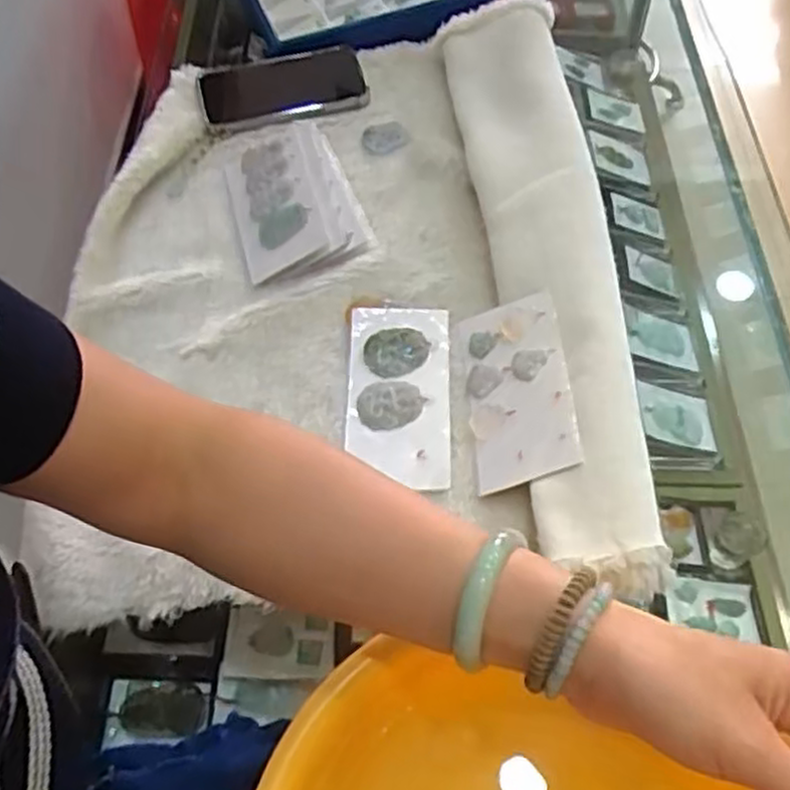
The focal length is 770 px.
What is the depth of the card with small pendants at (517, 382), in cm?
56.0
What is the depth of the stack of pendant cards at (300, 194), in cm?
67.1
